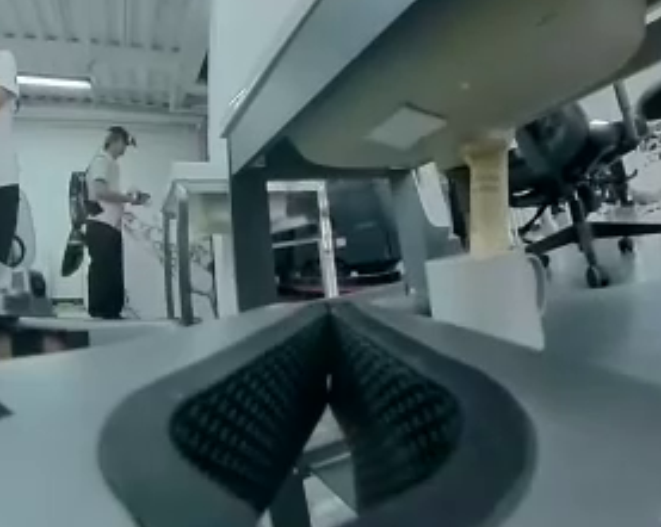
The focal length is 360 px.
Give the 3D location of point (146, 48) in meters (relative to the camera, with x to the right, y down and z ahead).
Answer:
(-2.113, -2.231, 3.256)

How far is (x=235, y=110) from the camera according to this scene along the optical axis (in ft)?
1.53

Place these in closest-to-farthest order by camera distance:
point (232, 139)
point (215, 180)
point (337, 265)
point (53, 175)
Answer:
point (232, 139) → point (215, 180) → point (337, 265) → point (53, 175)

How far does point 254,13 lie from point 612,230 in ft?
6.71

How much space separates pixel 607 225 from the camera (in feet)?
3.45

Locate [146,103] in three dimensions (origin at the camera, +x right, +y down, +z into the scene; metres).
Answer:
(-2.409, -1.897, 4.023)

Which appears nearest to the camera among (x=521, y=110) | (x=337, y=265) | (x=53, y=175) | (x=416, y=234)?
(x=521, y=110)

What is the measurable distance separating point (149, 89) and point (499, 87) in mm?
4752

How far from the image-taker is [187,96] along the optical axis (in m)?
4.03

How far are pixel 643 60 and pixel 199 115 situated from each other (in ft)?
15.21

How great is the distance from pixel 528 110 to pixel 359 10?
21.4 cm

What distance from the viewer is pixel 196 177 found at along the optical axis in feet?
2.92

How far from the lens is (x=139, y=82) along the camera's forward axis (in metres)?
3.71

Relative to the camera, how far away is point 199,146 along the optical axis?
4.18 meters

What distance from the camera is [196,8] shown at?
243.2 cm

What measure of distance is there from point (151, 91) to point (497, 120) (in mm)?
4756

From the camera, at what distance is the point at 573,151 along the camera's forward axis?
34.50 inches

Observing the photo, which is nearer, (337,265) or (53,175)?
(337,265)

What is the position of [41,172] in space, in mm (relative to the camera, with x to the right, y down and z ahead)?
(-3615, -853, 3769)

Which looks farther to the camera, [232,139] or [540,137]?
[540,137]

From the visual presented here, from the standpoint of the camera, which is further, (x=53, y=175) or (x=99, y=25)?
(x=53, y=175)

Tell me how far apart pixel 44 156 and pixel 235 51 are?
3748mm

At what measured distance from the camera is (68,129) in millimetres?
3879
